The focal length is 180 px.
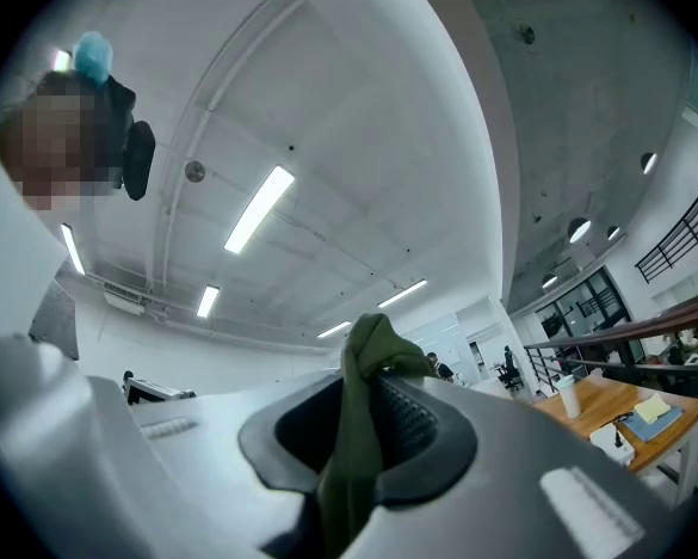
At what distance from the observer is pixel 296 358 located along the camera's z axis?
5.347m

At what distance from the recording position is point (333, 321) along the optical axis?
5.942m

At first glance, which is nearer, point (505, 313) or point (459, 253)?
point (505, 313)

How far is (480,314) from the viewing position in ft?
12.430

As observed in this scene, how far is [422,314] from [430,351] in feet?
3.191

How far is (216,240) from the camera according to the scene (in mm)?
2736

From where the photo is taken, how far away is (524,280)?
14.183 feet

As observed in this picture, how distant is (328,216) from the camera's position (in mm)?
2881

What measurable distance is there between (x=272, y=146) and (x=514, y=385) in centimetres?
708.6

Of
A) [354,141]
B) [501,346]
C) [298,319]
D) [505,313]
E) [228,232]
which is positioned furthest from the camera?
[298,319]

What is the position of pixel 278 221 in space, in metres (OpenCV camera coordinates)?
(-1.141, -0.931, 2.757)

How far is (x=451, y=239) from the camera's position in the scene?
3737 mm

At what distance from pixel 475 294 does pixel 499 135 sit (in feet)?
12.656

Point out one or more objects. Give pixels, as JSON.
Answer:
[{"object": "bag", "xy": [360, 434]}]

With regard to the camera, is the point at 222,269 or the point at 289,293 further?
the point at 289,293

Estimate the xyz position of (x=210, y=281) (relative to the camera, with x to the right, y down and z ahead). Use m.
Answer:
(-3.103, 0.034, 3.532)

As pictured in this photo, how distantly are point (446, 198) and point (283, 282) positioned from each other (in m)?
3.845

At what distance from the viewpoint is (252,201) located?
1.492m
